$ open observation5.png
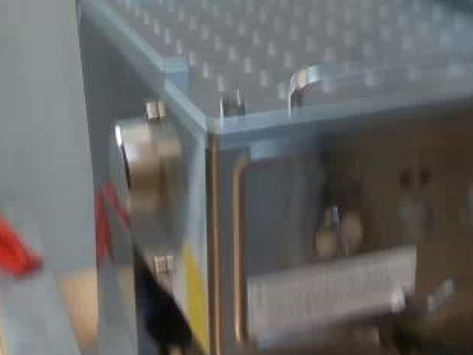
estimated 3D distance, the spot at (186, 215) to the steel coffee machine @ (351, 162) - 2.6 inches
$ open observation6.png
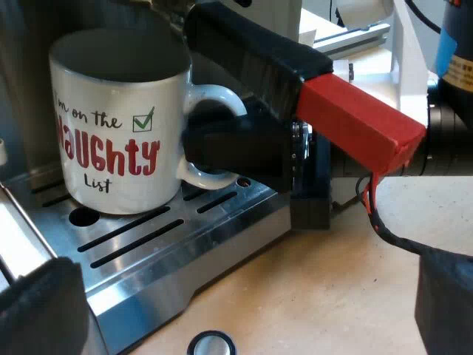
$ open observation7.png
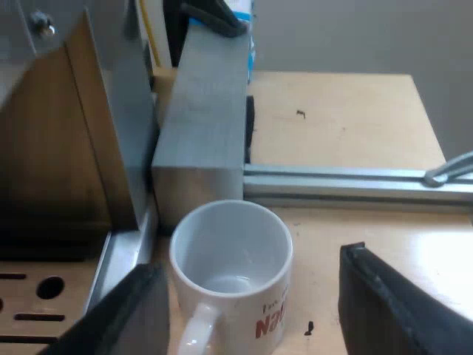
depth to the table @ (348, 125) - 21.7 inches
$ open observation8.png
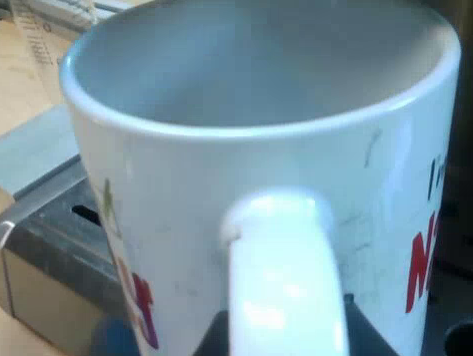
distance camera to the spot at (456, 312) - 7.3 inches
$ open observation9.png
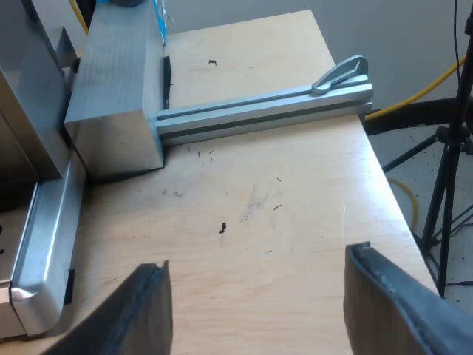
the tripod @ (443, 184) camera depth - 39.1 inches
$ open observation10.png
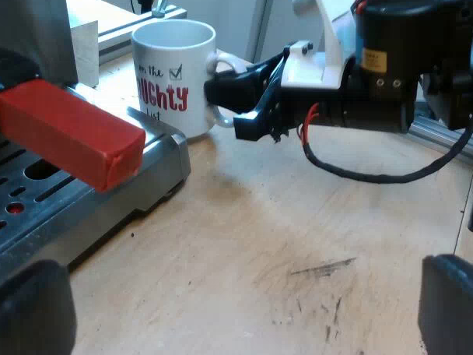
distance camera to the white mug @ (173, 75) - 17.2 inches
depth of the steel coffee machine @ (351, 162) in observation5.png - 12.9 inches
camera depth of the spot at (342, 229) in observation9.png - 15.8 inches
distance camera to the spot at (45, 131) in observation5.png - 36.4 inches
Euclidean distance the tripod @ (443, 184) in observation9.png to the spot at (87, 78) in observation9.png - 31.4 inches
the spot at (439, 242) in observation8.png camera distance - 8.3 inches
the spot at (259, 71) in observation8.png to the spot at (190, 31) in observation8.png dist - 0.8 inches
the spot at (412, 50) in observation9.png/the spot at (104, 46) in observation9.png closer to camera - the spot at (104, 46) in observation9.png
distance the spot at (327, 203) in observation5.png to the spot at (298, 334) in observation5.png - 2.1 inches
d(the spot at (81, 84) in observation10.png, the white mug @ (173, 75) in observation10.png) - 3.5 inches
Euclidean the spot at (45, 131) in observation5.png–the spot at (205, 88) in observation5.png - 23.9 inches
